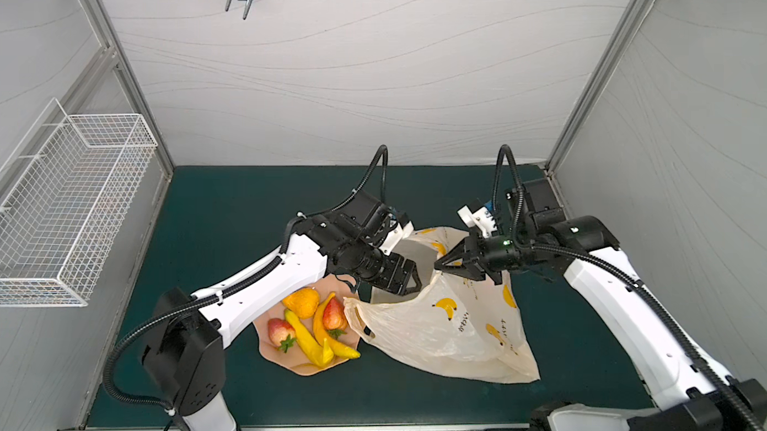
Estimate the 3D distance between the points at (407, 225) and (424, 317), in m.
0.17
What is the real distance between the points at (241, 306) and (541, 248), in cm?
40.6
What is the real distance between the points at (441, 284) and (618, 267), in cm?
30.7
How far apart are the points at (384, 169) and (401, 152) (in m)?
0.51
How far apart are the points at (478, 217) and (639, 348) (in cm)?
31.6
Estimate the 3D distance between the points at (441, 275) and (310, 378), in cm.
32.5
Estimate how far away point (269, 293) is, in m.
0.50
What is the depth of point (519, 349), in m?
0.85
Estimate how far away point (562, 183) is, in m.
1.27
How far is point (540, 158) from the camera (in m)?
1.28
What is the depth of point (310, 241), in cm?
57.0
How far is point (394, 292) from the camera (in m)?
0.70
